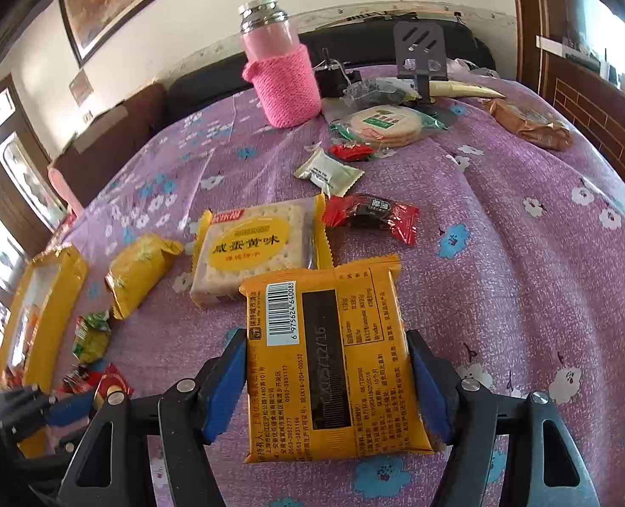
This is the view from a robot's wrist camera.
distance from camera to the surface at (389, 112) = 25.0 centimetres.
the surface at (309, 222) distance from lens = 16.7 centimetres.
range to the surface at (266, 156) = 27.0 centimetres.
